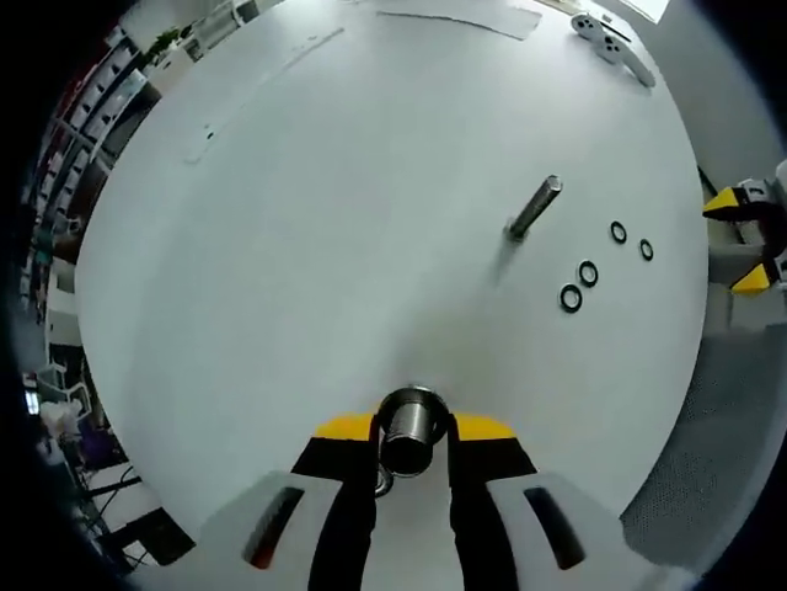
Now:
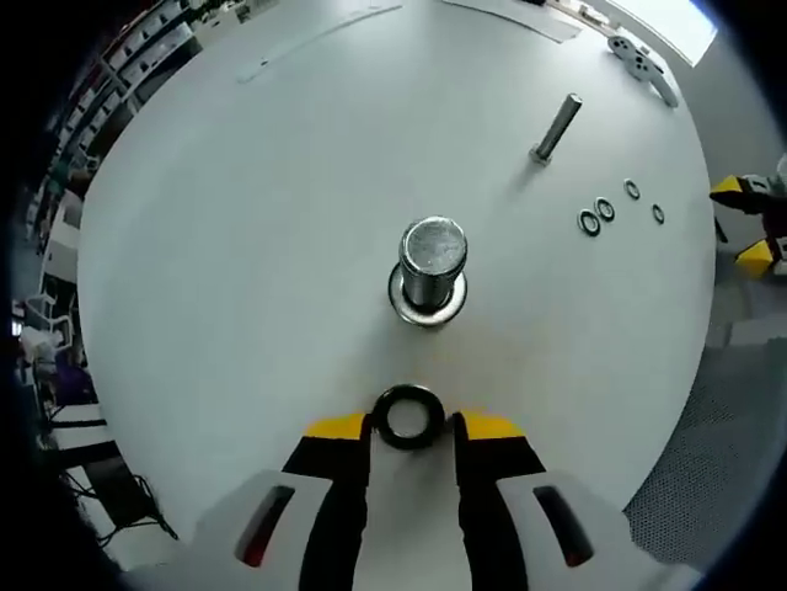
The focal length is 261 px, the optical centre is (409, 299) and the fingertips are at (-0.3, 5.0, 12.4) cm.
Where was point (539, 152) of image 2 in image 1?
[514, 229]
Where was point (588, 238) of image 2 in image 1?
[569, 314]
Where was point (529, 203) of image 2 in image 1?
[509, 288]
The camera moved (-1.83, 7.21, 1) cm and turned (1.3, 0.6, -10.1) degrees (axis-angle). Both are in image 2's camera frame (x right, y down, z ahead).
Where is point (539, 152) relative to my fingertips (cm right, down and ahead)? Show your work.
Match in image 1: (514, 229)
Lens distortion: too large to triangulate
Depth by eye ≈ 14.3 cm
Right of the camera ≈ 9.0 cm
Down from the camera ≈ -10.2 cm
Offset = (right, down, depth) − fingertips = (9.0, -10.2, 14.3) − (-0.3, 5.0, 12.4) = (9.3, -15.2, 1.9) cm
Between the fingers? no
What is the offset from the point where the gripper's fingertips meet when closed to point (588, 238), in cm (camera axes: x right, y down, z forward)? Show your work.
Match in image 1: (569, 314)
Lens distortion: too large to triangulate
Depth by eye ≈ 13.9 cm
Right of the camera ≈ 11.8 cm
Down from the camera ≈ -4.0 cm
Offset = (right, down, depth) − fingertips = (11.8, -4.0, 13.9) − (-0.3, 5.0, 12.4) = (12.1, -9.0, 1.5) cm
Between the fingers? no
